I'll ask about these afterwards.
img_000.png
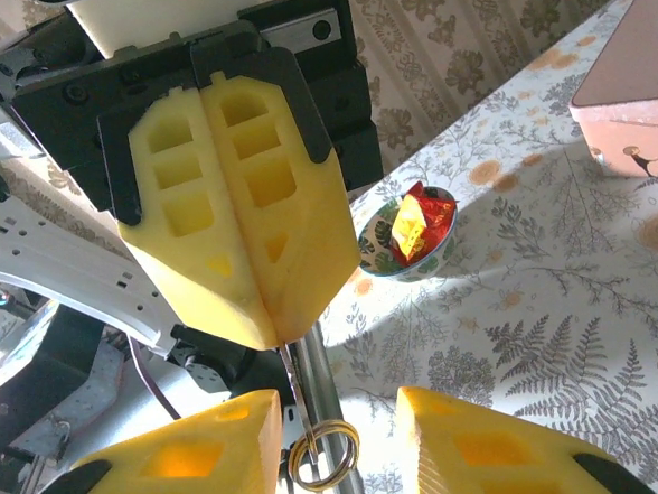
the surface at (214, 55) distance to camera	10.4 centimetres.
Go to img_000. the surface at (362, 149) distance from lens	15.1 centimetres.
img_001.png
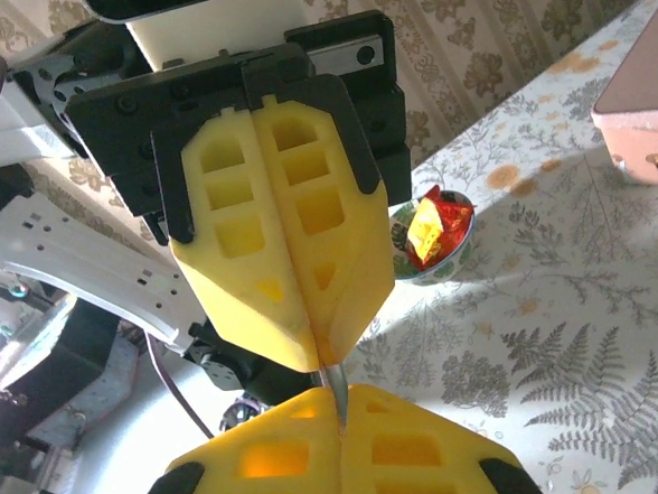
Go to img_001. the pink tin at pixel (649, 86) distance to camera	33.8 centimetres.
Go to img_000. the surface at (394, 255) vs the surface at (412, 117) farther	The surface at (412, 117).
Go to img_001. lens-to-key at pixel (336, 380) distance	8.9 centimetres.
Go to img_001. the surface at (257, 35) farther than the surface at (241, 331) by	2.7 centimetres.
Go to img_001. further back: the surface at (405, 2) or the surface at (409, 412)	The surface at (405, 2).
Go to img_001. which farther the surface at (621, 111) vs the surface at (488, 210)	The surface at (488, 210).
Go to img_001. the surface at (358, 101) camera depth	13.9 centimetres.
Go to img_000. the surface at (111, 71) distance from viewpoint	11.2 centimetres.
